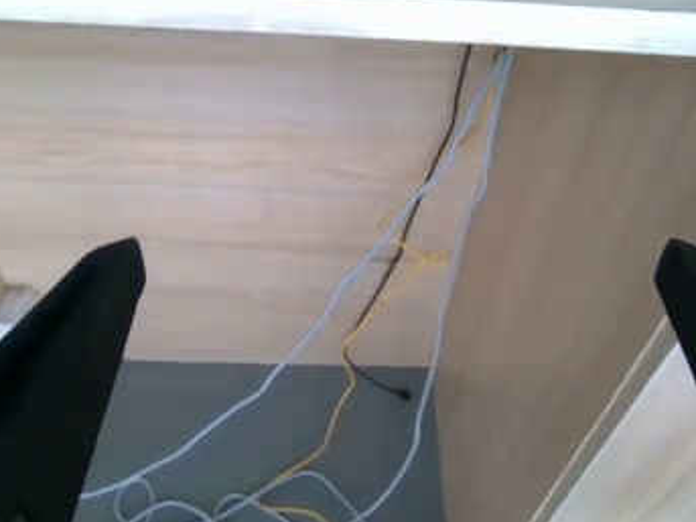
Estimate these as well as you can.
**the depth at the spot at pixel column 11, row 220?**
It's roughly 103.4cm from the lens.

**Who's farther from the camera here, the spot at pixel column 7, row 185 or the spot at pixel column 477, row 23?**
The spot at pixel column 7, row 185 is further.

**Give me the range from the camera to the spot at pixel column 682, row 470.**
Approximately 55.1cm.

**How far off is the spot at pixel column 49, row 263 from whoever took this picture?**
It's roughly 109.7cm from the lens.

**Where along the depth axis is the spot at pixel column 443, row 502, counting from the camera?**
Looks like 112.0cm.

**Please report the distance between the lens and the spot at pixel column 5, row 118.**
Approximately 90.9cm.

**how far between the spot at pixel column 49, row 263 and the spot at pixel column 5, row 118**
Looks like 26.7cm.

